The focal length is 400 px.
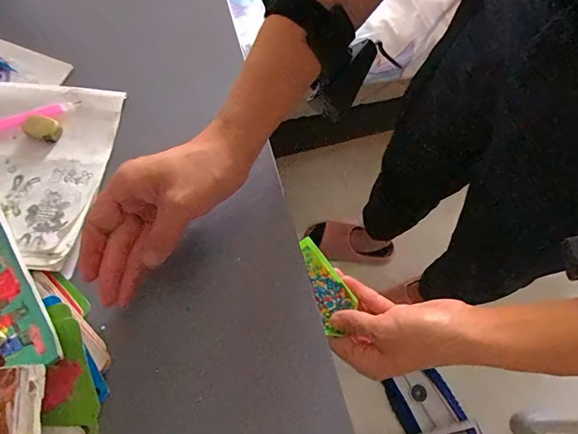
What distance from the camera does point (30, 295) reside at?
30.1 cm

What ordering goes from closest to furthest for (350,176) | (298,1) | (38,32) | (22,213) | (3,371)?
(3,371) → (298,1) → (22,213) → (38,32) → (350,176)

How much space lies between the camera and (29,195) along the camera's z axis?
354 millimetres

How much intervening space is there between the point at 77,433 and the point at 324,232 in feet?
2.968

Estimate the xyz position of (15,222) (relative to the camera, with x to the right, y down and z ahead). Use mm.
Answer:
(-231, 5, 339)

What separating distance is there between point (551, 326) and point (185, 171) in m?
0.265

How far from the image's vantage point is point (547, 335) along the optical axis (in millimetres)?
265

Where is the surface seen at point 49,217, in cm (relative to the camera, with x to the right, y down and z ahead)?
(-20.4, 0.1, 34.2)

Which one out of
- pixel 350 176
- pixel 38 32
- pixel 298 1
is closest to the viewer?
pixel 298 1

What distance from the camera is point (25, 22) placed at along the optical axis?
484mm

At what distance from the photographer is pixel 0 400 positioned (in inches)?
9.91

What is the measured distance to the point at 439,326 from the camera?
0.293 metres

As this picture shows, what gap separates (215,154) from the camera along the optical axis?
0.939 feet

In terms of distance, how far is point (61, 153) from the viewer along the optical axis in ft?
1.235

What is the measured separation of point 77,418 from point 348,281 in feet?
0.778

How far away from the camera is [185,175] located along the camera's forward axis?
0.913 feet

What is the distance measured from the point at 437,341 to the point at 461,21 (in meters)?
0.414

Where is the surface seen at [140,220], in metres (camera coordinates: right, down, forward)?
(-0.109, 0.002, 0.298)

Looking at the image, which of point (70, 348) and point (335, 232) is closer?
point (70, 348)

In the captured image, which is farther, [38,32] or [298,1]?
[38,32]

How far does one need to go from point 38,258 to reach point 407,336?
29.3cm

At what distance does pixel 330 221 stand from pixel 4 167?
0.875 metres

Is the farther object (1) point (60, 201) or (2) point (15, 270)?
(1) point (60, 201)
